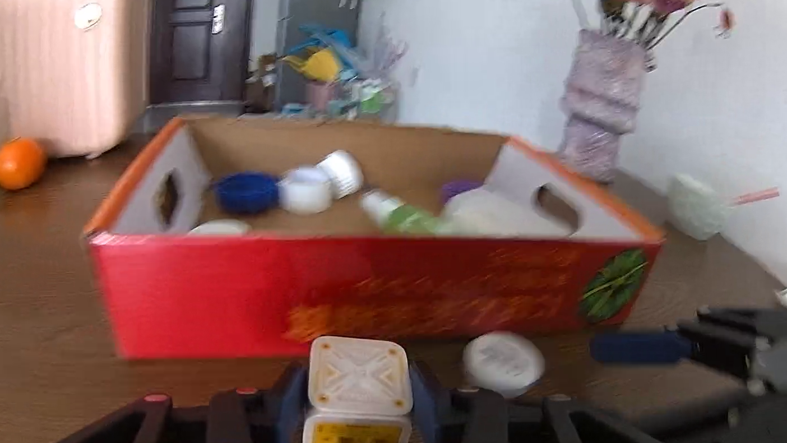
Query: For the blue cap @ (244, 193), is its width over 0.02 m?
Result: yes
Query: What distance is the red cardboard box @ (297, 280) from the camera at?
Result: 17.5 cm
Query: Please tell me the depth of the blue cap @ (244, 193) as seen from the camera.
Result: 31.6 cm
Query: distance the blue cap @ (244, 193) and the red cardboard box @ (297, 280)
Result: 16.7 cm
